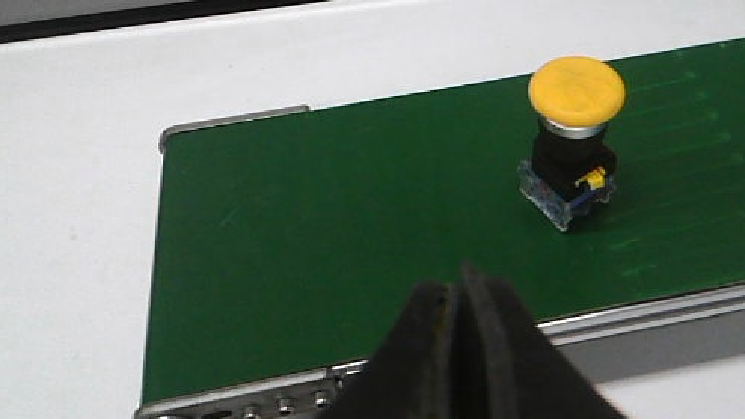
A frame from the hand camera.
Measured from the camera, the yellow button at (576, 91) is 27.7 centimeters away.
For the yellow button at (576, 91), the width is 3.6 centimeters.
